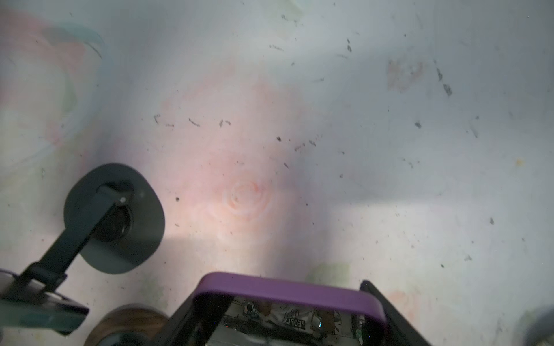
What distance is there between the purple-cased phone at pixel (288, 286) and the spot at pixel (346, 56)?
A) 9 centimetres
B) 16 centimetres
B)
distance camera the spot at pixel (464, 95)
A) 15 centimetres
B) 21 centimetres
A)
What depth does the camera see the purple-cased phone at pixel (288, 286) at?
A) 6 centimetres
B) 4 centimetres
A)
Could you estimate how far the spot at pixel (346, 56) is from the camera?
A) 52 centimetres
B) 15 centimetres
C) 28 centimetres
B)
Need depth of the spot at pixel (254, 250) from the camera.
A) 8 centimetres
B) 16 centimetres
C) 32 centimetres
B)
Estimate how far the spot at pixel (254, 250) lies from the spot at pixel (387, 218) in the physical scene.
A) 11 centimetres
B) 7 centimetres
A)
